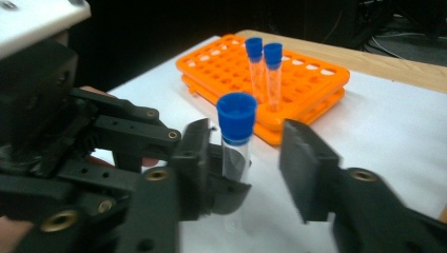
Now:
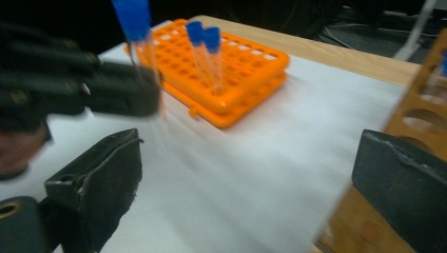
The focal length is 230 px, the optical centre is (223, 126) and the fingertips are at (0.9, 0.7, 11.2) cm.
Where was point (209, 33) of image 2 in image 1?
[270, 49]
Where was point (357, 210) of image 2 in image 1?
out of view
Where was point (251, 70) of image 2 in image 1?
[307, 85]
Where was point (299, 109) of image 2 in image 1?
[361, 127]
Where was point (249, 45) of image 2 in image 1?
[303, 60]
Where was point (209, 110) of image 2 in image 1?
[262, 126]
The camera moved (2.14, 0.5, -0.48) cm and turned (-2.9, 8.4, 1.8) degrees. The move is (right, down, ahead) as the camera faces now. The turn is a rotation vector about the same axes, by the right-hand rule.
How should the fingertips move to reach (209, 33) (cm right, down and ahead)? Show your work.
Match in image 1: (270, 49)
Lens distortion: small
With the camera's turn undone = (270, 49) rotated by (2.9, -8.4, -1.8) degrees = (234, 36)
Disparity in x = 234 - 209 = 25 px
Pixels from centre = 234 - 223 = 11 px
Depth = (focal length * move right - pixels from centre * move ahead) / disparity = (230 * 2.14 - 11 * (-0.48)) / 25 = (492.2 - (-5.28)) / 25 = 497.48 / 25 = 19.9 cm
Right of the camera = (x - centre x) * depth / focal length = (209 - 223) * 19.9 / 230 = -1.2 cm
Down from the camera = (y - centre y) * depth / focal length = (33 - 126) * 19.9 / 230 = -8.0 cm
Offset = (right, down, depth) - fingertips = (-1.2, -8.0, 19.9) - (0.9, 0.7, 11.2) = (-2.1, -8.7, 8.7) cm
Would closing now pinch that exact spot? no
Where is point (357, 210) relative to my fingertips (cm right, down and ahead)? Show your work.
Match in image 1: out of view, so can't triangulate
Estimated depth ~ 10.9 cm
Right of the camera ~ 6.5 cm
Down from the camera ~ 4.0 cm
Offset = (right, down, depth) - fingertips = (6.5, 4.0, 10.9) - (0.9, 0.7, 11.2) = (5.6, 3.3, -0.3) cm
Would closing now pinch that exact spot? no
